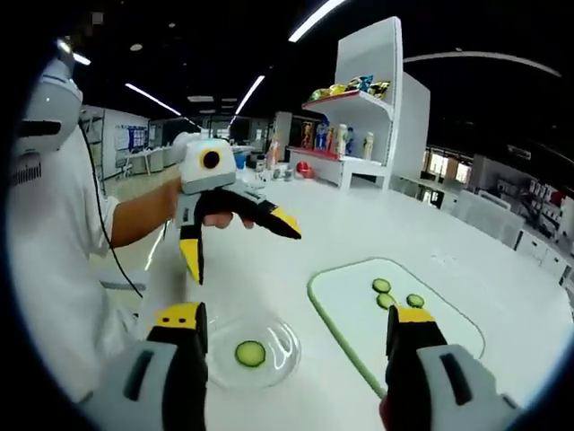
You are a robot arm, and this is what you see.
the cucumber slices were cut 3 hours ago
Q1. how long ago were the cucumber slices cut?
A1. 3 hours ago

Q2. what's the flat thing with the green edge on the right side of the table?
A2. a white cutting board

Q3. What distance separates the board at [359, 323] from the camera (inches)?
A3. 8.1

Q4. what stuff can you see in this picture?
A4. there's a white table with cucumber slices, a clear dish, a cutting board, a shelf of snacks and bottles, and a person holding a gripper.

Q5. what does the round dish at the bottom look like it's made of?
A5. clear glass or plastic

